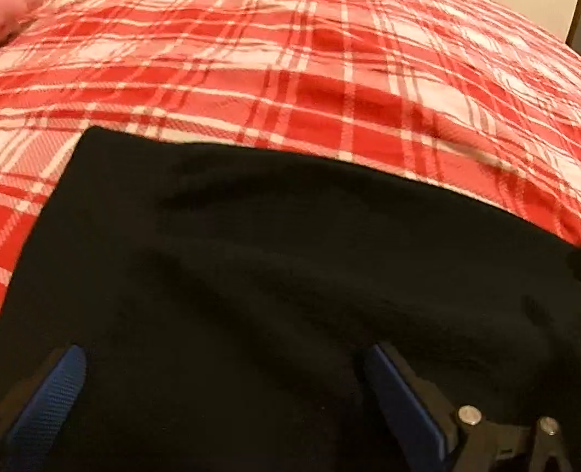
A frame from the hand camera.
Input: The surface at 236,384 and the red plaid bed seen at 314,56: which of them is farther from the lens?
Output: red plaid bed seen at 314,56
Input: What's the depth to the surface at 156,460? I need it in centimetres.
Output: 8.1
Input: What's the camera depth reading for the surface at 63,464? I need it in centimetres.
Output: 7.2
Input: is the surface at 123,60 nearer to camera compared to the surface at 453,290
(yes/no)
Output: No
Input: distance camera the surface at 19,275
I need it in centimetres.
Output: 10.7
